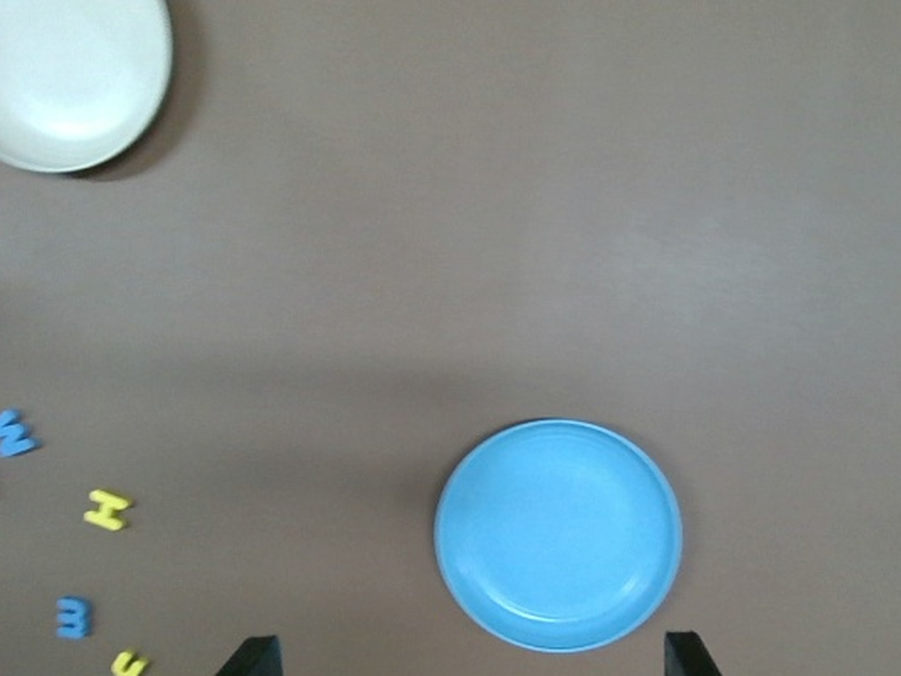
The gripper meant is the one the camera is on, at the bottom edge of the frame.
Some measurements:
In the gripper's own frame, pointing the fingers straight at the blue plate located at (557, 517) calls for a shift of 5 centimeters right and 8 centimeters down.
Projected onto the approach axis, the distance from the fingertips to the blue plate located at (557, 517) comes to 38 centimeters.
